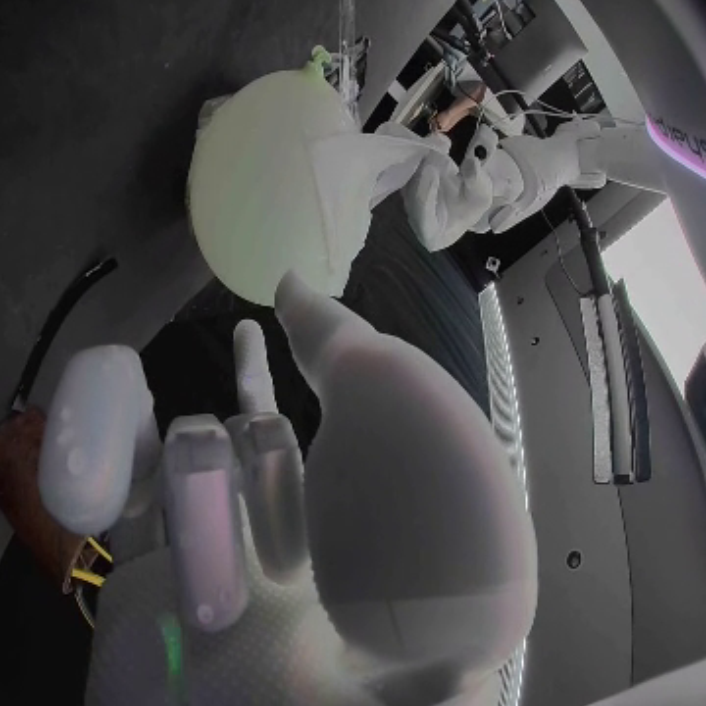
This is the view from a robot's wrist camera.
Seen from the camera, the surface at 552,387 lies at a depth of 1.53 m.
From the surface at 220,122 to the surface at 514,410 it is 2.04 m.
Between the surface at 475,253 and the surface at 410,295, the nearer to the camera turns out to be the surface at 410,295.
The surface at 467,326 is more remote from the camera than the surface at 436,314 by 0.42 m.
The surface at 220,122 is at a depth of 0.14 m.
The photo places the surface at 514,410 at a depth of 1.70 m.
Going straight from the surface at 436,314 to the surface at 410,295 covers 0.27 m.
